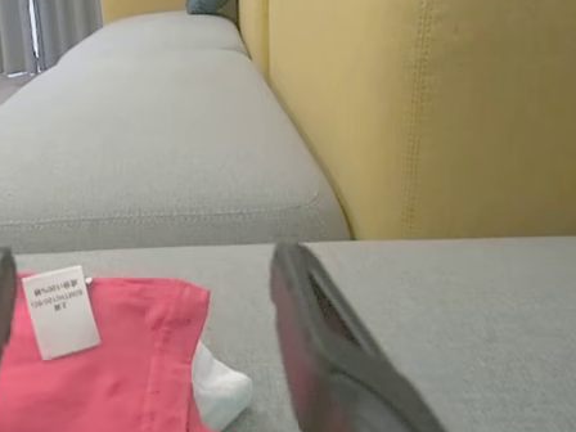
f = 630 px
1. I'd like to know which is nearer the camera: the surface at (248, 368) or the yellow backrest at (507, 22).
The surface at (248, 368).
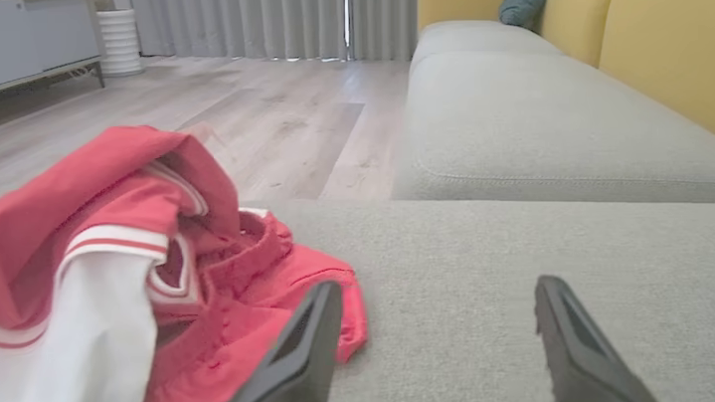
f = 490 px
2. I'd like to know which is nearer the camera: the surface at (642, 256) or the surface at (429, 116).
The surface at (642, 256).
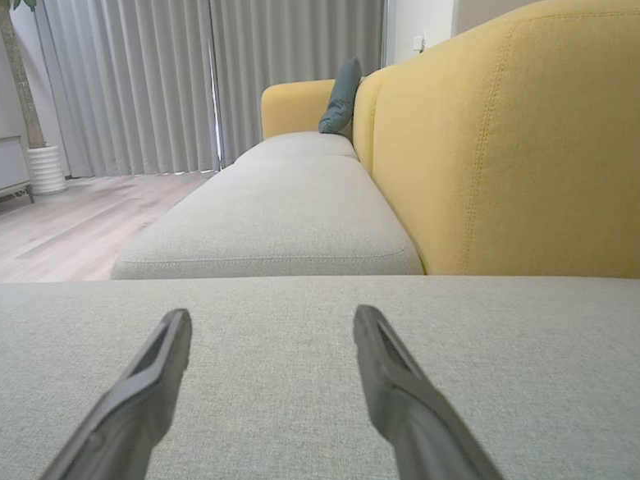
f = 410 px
3. I'd like to know which is nearer the camera: the surface at (252, 193) or the surface at (2, 190).
The surface at (252, 193).
